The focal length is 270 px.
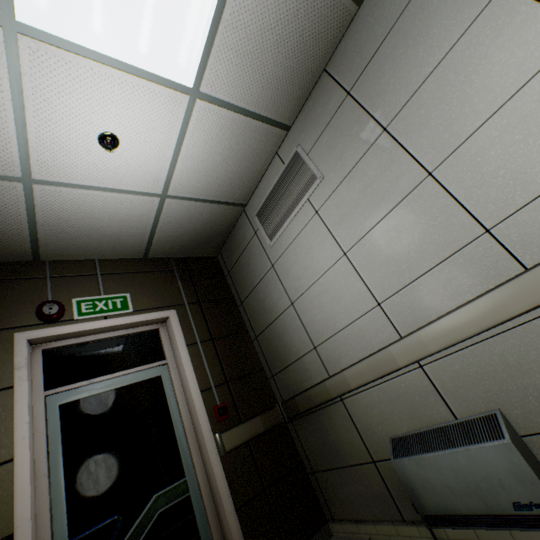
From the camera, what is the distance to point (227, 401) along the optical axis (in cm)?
277

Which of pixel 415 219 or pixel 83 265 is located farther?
pixel 83 265

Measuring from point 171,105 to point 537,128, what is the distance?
88.0 inches

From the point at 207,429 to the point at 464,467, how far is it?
198 cm

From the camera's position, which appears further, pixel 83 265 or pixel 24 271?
pixel 83 265

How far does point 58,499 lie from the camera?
193 centimetres

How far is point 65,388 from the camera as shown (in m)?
2.29

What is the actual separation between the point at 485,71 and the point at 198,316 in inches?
123

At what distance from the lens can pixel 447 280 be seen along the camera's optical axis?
66.1 inches

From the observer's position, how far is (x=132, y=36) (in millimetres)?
1621

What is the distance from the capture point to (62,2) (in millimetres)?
1401

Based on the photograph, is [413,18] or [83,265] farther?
[83,265]

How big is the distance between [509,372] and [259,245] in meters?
2.36

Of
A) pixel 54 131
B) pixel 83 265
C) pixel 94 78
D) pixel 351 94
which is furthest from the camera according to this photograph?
pixel 83 265

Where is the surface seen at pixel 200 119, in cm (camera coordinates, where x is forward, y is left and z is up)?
(219, 57, 122)

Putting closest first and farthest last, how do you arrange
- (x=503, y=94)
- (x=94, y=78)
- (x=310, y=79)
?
(x=503, y=94)
(x=94, y=78)
(x=310, y=79)

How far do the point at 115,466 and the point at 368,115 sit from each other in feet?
11.1

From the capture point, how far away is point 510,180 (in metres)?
1.43

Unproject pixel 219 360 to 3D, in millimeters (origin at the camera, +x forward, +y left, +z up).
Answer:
(2994, 557, -1006)

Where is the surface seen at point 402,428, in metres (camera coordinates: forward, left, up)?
(1.95, -0.96, -1.14)

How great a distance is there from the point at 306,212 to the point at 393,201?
83 centimetres

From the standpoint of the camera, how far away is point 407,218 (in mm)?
1842

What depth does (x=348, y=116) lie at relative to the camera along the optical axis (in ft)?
7.07
